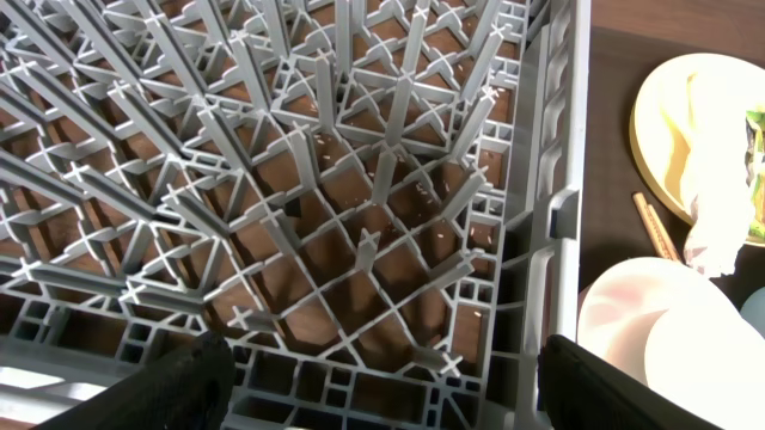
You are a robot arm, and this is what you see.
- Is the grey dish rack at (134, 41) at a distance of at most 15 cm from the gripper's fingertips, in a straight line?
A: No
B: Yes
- A
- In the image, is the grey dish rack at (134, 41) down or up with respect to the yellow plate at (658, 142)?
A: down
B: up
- B
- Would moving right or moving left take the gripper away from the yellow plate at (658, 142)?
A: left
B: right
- A
